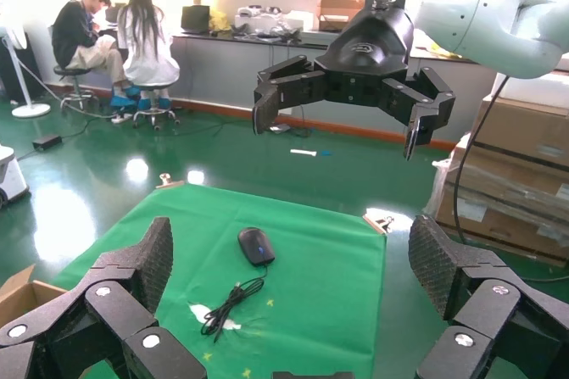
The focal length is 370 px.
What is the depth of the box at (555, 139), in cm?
160.3
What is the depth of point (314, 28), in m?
3.062
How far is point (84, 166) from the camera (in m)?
2.729
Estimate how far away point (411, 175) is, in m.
2.780
